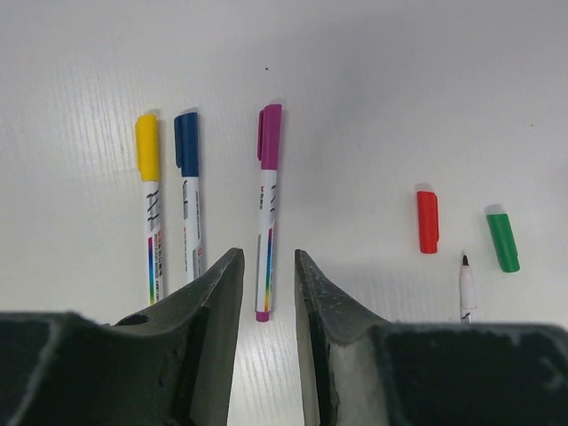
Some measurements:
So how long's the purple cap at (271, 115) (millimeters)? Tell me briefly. My estimate is 41 mm.
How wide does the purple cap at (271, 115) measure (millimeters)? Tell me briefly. About 14 mm, judging by the image.
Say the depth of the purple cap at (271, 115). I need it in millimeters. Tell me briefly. I'd say 221 mm.
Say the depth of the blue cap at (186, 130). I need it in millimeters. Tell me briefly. Depth: 220 mm.
